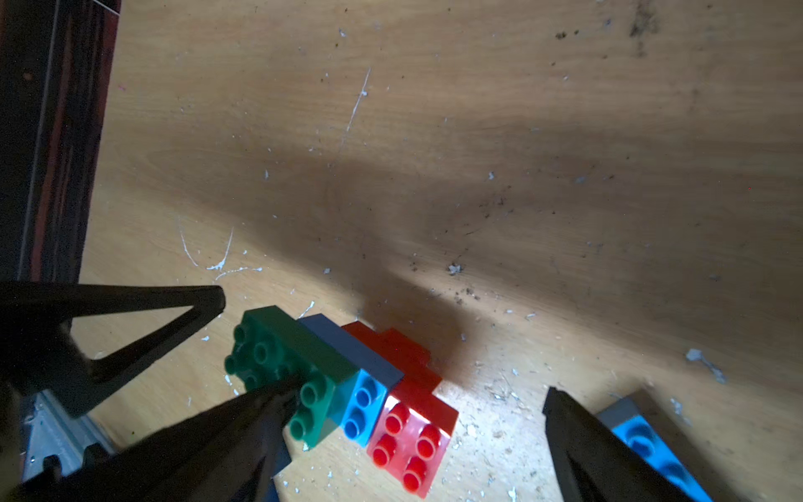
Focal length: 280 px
[INFO] gripper tip distance to the square dark blue lego brick near 349,347: 4.9 cm
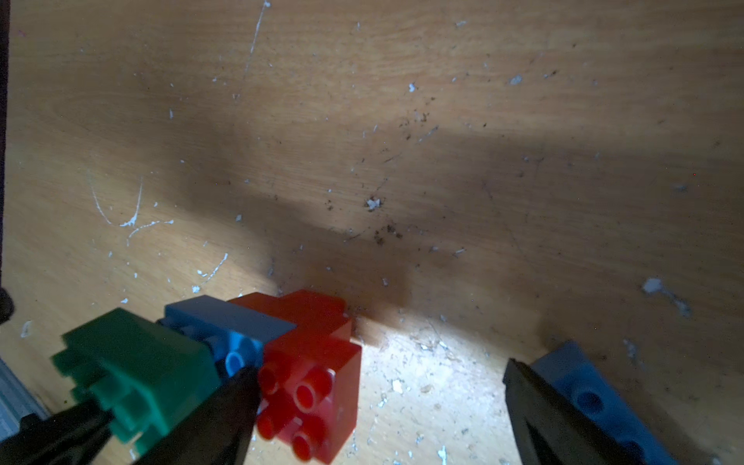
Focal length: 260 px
[INFO] gripper tip distance to the long green brick: 7.9 cm
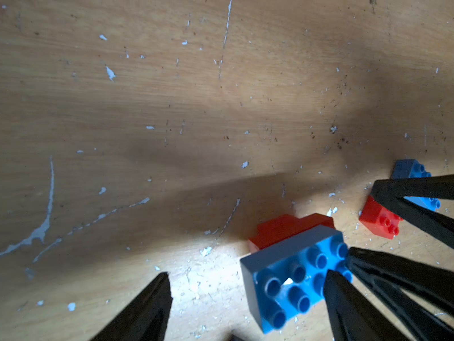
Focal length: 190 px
[INFO] gripper tip distance to the light blue brick near 299,258: 3.9 cm
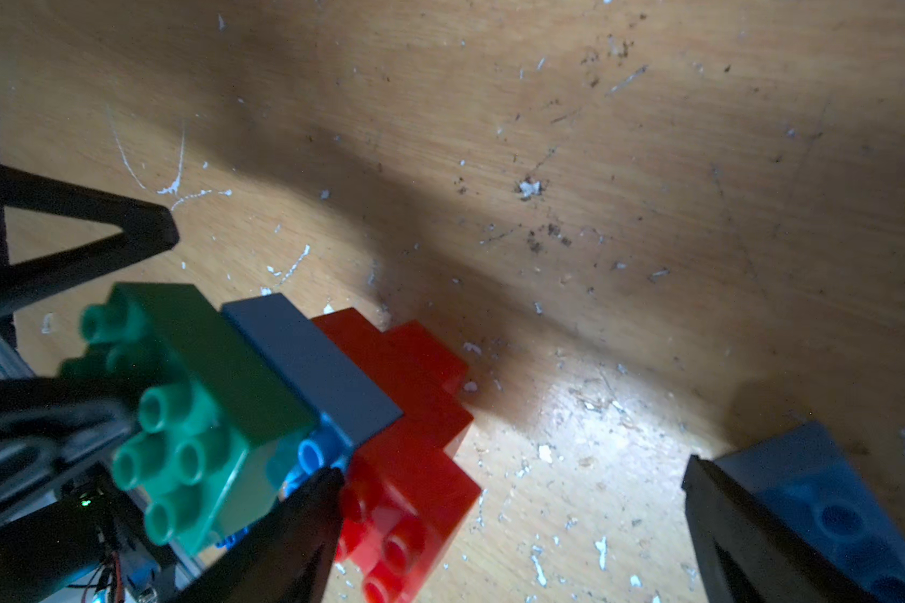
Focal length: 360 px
[INFO] gripper tip distance to the green block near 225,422: 6.9 cm
